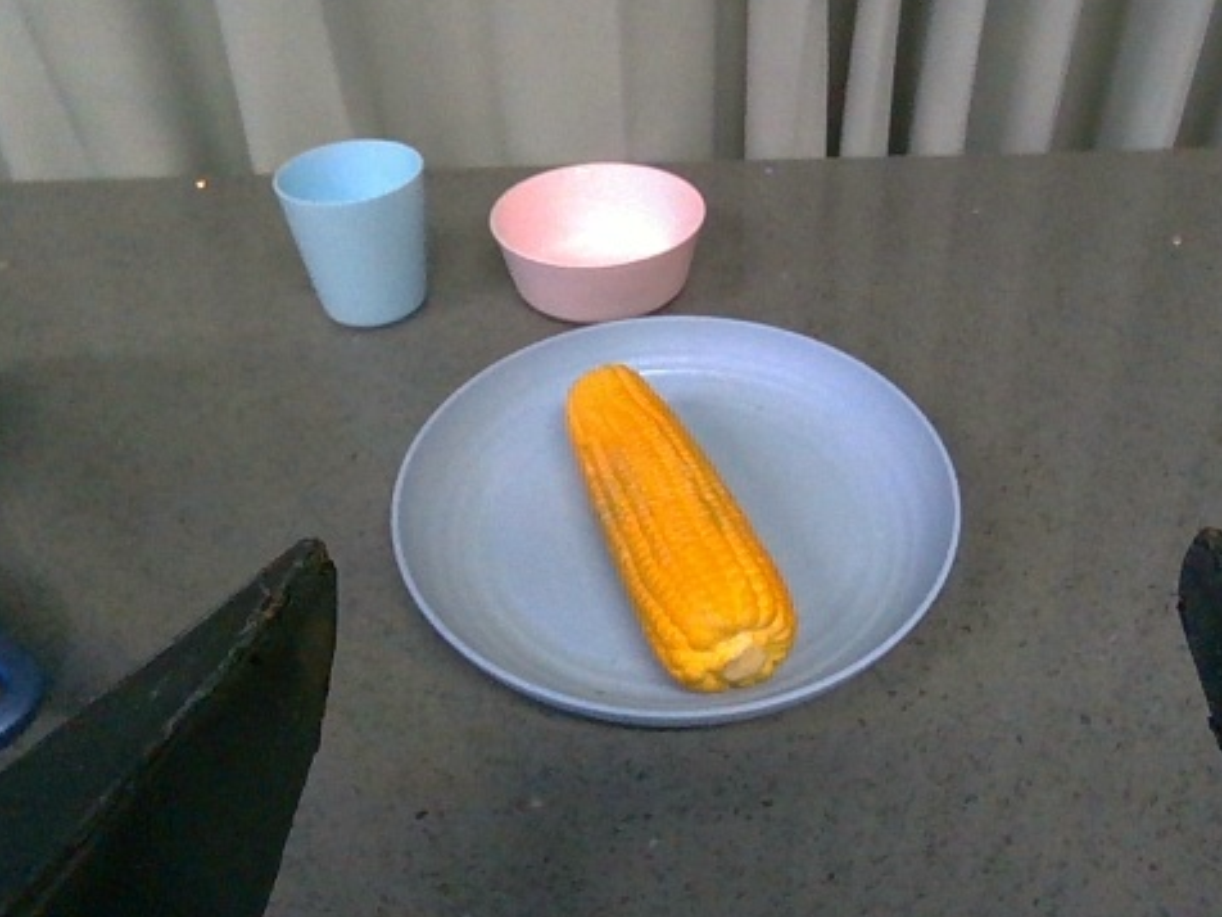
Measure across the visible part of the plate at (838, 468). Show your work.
Real span ≈ 21.9 cm
Edge pixels: (394, 521), (958, 521)
Apparent span = 958 − 394 = 564 px
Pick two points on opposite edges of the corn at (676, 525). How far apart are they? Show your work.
Real span ≈ 4.9 cm
Edge pixels: (614, 556), (734, 497)
Apparent span = √((734 − 614)² + (556 − 497)²) = 134 px
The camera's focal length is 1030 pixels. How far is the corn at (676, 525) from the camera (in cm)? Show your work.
Depth = focal length × real span / apparent span = 1030 × 4.9 / 134 = 37.7 cm
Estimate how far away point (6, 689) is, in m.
0.264
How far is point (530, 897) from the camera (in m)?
0.301
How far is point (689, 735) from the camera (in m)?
0.345
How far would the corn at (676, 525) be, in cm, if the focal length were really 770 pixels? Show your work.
Depth = focal length × real span / apparent span = 770 × 4.9 / 134 = 28.2 cm
